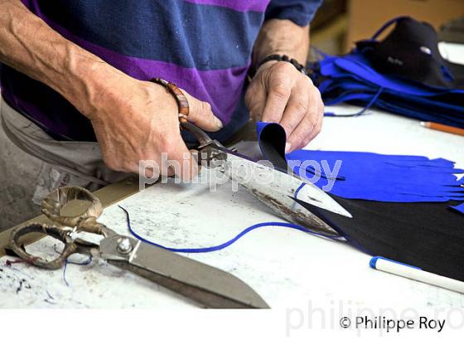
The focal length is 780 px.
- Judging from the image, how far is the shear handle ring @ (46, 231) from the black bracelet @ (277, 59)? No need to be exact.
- 0.52 m
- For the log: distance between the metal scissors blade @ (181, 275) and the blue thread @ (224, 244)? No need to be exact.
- 0.10 m
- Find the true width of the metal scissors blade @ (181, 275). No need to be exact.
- 0.03 m
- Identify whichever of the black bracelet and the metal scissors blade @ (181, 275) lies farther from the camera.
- the black bracelet
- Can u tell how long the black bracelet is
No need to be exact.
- 0.08 m
